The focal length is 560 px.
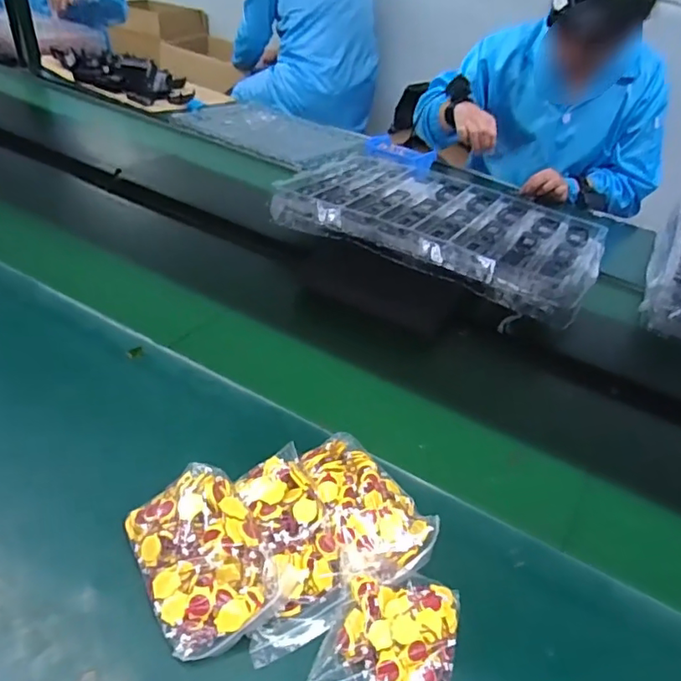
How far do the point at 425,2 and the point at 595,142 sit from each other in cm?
145.3

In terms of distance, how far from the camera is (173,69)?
8.480 feet

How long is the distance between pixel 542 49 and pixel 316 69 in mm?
1150

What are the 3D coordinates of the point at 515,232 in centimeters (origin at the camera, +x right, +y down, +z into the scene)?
(28.8, -17.0, 94.4)

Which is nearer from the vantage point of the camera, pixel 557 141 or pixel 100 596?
pixel 100 596

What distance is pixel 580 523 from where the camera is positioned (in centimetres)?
52.7

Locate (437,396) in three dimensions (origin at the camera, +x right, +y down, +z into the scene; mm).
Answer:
(134, 81, 763)

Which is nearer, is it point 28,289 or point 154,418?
point 154,418

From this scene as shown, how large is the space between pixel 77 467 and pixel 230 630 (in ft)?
0.791

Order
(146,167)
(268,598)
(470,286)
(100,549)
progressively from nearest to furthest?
(268,598) → (100,549) → (470,286) → (146,167)

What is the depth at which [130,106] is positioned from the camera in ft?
4.571

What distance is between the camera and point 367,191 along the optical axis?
0.998 metres

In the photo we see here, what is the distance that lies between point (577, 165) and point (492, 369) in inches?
31.90

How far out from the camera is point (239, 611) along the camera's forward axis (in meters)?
0.390

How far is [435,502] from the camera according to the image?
50.7 centimetres

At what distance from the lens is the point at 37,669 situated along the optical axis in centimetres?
37.5

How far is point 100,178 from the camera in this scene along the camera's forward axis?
42.53 inches

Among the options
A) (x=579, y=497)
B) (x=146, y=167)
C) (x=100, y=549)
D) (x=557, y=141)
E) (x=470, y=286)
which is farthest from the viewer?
(x=557, y=141)

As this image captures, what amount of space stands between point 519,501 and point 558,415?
0.710 feet

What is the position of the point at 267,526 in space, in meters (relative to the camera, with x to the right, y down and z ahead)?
(-0.059, 0.153, 0.443)

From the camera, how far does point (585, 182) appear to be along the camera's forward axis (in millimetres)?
1315

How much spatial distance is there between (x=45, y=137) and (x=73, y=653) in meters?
1.730

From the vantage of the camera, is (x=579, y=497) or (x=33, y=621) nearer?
(x=33, y=621)
